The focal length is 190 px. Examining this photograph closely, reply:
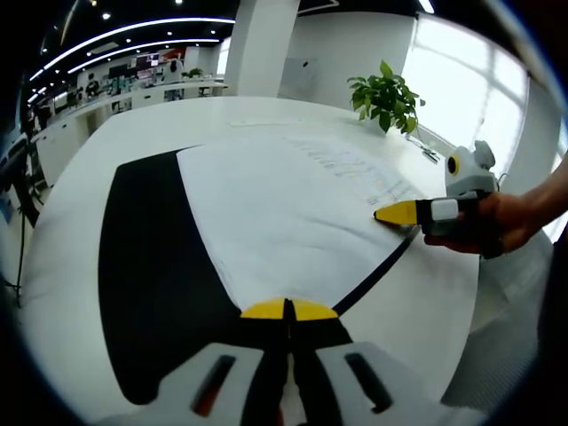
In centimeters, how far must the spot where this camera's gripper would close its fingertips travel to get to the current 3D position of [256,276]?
3.3

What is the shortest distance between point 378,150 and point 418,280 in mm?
453

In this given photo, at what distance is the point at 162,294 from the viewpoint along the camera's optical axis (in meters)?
0.104

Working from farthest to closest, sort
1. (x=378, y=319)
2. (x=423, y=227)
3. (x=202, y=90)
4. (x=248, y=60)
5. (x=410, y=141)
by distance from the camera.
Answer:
(x=202, y=90) → (x=248, y=60) → (x=410, y=141) → (x=423, y=227) → (x=378, y=319)

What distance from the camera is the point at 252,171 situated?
241 mm

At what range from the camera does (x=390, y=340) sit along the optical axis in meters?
0.106

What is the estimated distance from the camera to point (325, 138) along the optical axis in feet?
1.375

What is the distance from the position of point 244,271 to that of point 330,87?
3129 millimetres

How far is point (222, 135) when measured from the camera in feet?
1.131

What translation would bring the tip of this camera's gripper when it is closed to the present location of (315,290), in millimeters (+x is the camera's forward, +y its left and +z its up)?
(14, -18, 1)

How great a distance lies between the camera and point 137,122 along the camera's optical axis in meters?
0.391

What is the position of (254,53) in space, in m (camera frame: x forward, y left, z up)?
(1.917, 0.457, 2.273)

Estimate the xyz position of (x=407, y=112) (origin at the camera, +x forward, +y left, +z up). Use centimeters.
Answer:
(61.1, -53.8, 44.7)

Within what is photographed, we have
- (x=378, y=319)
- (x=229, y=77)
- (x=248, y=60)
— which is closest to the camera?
(x=378, y=319)

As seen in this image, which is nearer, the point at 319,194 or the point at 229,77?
the point at 319,194

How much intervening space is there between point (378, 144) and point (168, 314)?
698mm

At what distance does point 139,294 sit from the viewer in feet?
0.319

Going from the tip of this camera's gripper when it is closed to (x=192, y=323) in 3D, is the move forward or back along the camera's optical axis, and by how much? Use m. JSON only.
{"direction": "back", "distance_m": 0.020}

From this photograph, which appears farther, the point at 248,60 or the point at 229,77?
the point at 229,77

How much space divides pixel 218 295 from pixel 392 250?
16.6 cm

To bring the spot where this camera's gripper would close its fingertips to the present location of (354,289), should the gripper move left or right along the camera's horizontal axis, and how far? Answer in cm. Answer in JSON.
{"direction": "right", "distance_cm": 5.4}

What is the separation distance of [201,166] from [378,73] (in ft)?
9.041

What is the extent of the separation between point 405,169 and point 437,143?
202.2 centimetres

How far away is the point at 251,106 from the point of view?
66.1cm

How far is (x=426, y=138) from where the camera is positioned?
1686 millimetres

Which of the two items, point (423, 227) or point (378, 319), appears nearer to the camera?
point (378, 319)

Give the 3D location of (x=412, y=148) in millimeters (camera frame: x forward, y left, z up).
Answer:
(791, -671, 344)
